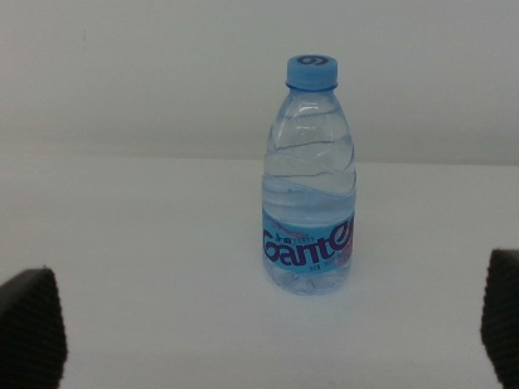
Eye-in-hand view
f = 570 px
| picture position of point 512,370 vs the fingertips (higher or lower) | Lower |
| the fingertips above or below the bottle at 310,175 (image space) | Below |
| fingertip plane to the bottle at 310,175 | 22.5 centimeters |
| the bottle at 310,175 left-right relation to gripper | Right |
